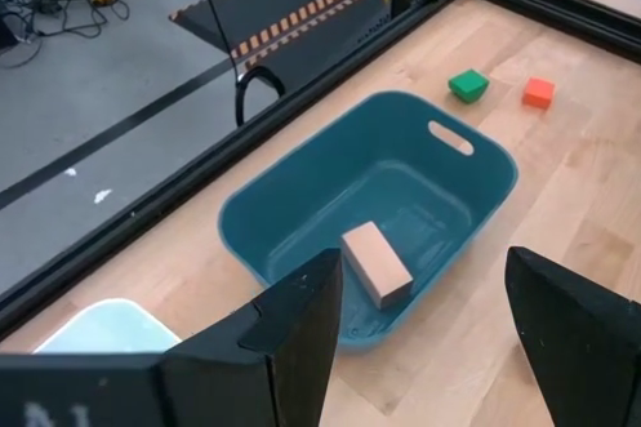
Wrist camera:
Determine the length of the tan block located at (378, 262). (Unit: centimeters) 6.8cm
what is distance of the tan block located at (378, 262) to the camera
(Unit: centimeters) 32.5cm
From this photo, how wide is the tan block located at (378, 262) (centimeters)? 3.6cm
